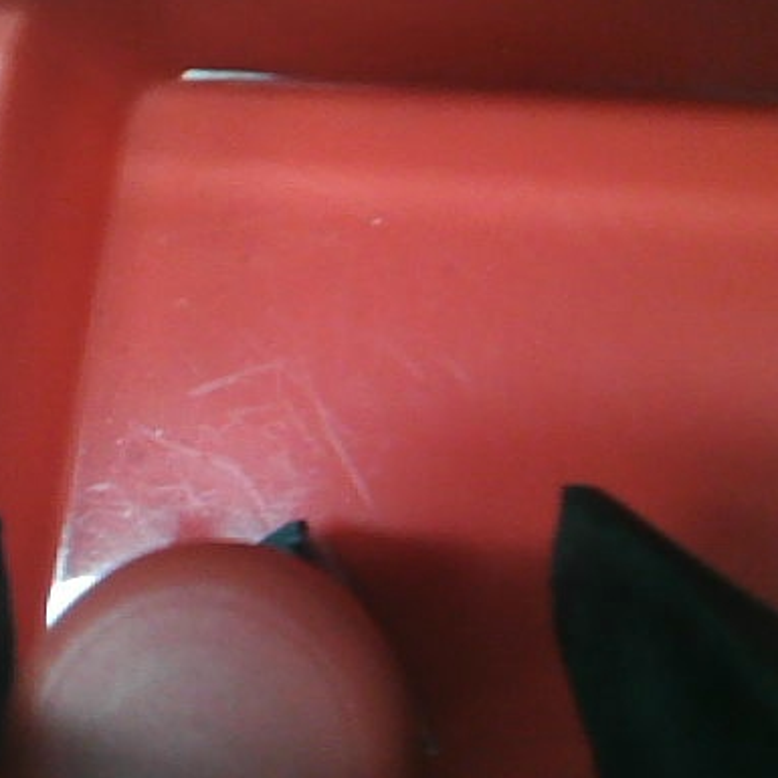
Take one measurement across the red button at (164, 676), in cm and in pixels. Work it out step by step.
Real size ≈ 3.4 cm
Edge pixels: (27, 676), (401, 676)
Size in pixels = 401 - 27 = 374 px
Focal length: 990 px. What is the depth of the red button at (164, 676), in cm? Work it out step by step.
Depth = focal length * real size / size in pixels = 990 * 3.4 / 374 = 9.0 cm
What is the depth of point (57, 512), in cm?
17.1
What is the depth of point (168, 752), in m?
0.087
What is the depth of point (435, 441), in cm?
16.8
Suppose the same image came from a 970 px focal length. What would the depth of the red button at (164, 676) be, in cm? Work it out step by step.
Depth = focal length * real size / size in pixels = 970 * 3.4 / 374 = 8.8 cm
